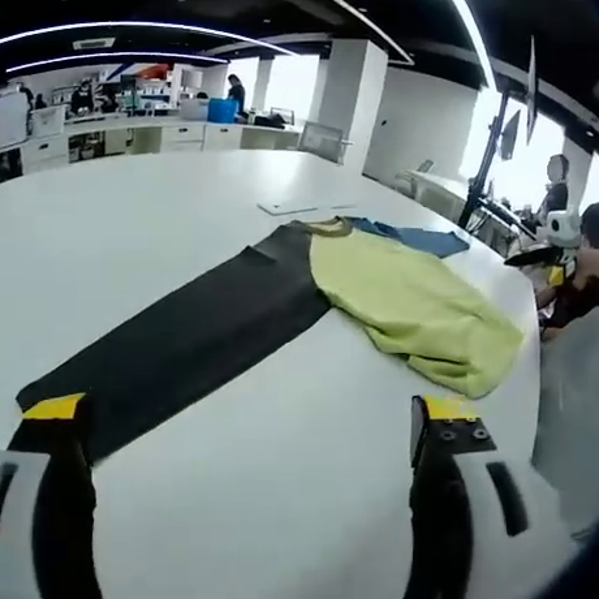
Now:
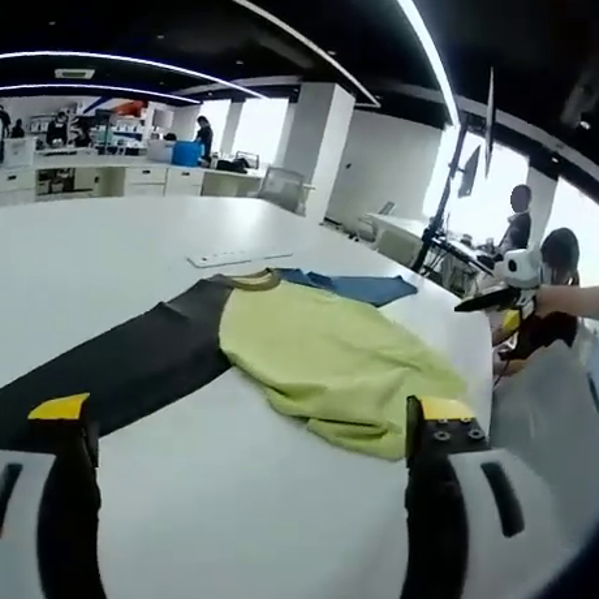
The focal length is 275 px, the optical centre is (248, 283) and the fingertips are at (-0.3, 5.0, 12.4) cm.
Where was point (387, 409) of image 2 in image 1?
[466, 351]
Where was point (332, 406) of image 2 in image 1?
[427, 345]
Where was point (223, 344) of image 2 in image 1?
[321, 285]
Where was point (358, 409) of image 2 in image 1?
[449, 348]
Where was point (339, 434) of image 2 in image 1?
[437, 371]
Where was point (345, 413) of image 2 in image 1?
[440, 351]
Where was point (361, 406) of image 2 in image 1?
[450, 346]
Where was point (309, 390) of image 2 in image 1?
[405, 329]
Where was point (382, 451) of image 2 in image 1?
[470, 386]
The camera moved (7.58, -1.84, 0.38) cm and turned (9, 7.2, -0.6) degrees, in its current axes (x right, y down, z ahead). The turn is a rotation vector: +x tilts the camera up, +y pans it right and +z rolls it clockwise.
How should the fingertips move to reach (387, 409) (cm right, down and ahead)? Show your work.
Same point in image 1: (466, 351)
Lens distortion: too large to triangulate
Depth by eye ≈ 26.7 cm
Right of the camera ≈ 16.2 cm
Down from the camera ≈ 14.8 cm
From the fingertips = (right, down, depth) − fingertips = (16.2, 14.8, 26.7) − (-0.3, 5.0, 12.4) = (16.5, 9.8, 14.3) cm
Would the fingertips close on that exact spot? no
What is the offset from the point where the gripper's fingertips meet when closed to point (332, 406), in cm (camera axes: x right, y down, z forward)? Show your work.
Same point in image 1: (427, 345)
Lens distortion: too large to triangulate
Depth by eye ≈ 24.2 cm
Right of the camera ≈ 8.2 cm
Down from the camera ≈ 12.2 cm
From the fingertips = (right, down, depth) − fingertips = (8.2, 12.2, 24.2) − (-0.3, 5.0, 12.4) = (8.5, 7.2, 11.8) cm
Would the fingertips close on that exact spot? no
